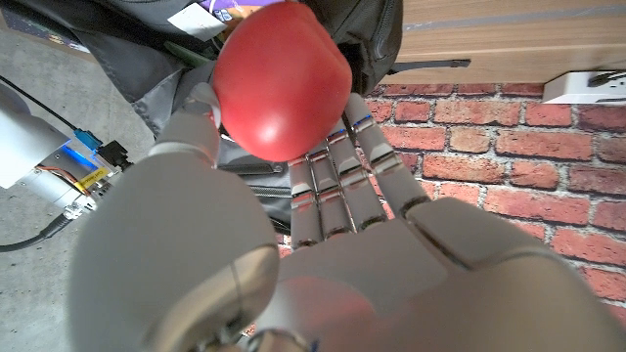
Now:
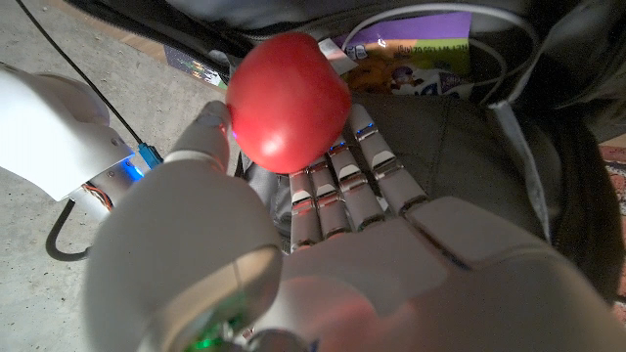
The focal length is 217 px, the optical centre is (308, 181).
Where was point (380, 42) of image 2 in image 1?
[236, 7]
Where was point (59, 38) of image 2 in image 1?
out of view
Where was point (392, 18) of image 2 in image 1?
out of view
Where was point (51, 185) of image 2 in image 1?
out of view
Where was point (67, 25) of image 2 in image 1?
out of view
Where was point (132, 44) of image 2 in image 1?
out of view
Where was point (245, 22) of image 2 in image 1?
out of view
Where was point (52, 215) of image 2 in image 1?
out of view
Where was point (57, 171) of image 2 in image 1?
out of view
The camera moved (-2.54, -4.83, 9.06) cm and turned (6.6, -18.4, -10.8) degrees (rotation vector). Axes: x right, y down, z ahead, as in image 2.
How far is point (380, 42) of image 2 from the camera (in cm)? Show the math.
Match in image 1: (236, 7)
Lens distortion: small, but non-square pixels can throw off triangulation
Depth by eye: about 19.2 cm
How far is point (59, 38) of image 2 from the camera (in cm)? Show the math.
Match in image 1: out of view, so can't triangulate
Depth by eye: about 53.8 cm
